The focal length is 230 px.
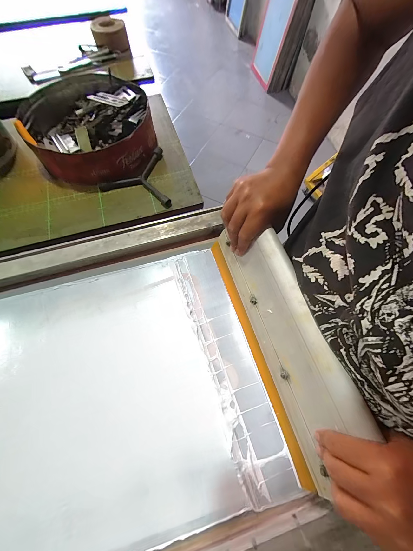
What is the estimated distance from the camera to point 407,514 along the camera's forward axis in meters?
0.159

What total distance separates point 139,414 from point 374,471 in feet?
0.855

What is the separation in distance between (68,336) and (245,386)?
0.278 metres

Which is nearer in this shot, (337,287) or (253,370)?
(337,287)

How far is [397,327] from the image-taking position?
18.5 centimetres

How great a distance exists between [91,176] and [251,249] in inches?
14.67

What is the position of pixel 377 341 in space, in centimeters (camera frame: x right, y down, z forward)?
(14.3, 5.6, 18.9)

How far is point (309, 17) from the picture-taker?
176.0cm

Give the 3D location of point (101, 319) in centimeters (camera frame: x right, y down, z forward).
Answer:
(-16.6, 6.9, 35.8)

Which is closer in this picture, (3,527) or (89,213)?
(3,527)

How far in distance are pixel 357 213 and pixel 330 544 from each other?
0.337 meters

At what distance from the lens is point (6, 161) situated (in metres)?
0.493

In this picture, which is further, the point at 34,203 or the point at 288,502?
the point at 34,203

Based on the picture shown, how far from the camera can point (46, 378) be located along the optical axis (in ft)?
1.081

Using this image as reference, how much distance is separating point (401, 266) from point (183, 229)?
30.4cm

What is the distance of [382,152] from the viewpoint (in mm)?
170

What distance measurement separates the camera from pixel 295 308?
255 millimetres

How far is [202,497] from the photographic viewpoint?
0.272m

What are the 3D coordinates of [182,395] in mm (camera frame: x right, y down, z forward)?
(-33, 168, 316)

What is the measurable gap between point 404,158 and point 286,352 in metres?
0.212

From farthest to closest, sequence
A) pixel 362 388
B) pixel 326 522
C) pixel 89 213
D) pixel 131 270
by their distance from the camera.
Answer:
1. pixel 89 213
2. pixel 131 270
3. pixel 326 522
4. pixel 362 388

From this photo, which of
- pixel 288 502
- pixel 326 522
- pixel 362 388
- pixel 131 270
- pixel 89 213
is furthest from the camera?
pixel 89 213

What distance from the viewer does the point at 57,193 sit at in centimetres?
46.6
